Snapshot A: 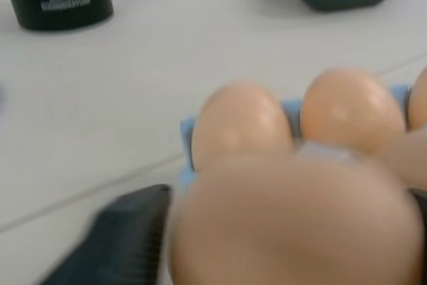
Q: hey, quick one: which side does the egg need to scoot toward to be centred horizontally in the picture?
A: left
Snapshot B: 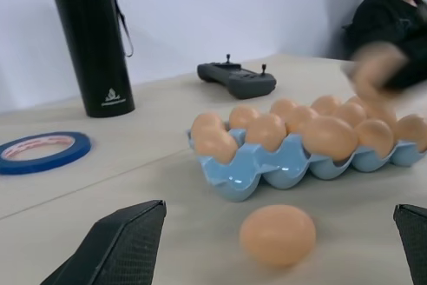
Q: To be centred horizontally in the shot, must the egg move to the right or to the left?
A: left
